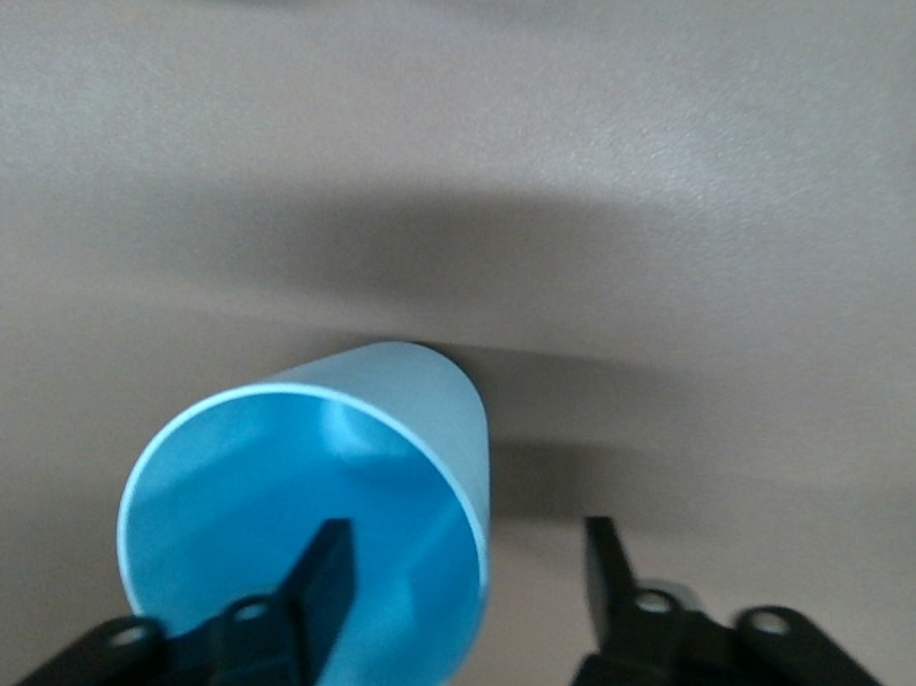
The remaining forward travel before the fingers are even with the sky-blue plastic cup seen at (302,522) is 2 cm.
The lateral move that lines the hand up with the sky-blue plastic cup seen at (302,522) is 5 cm left.
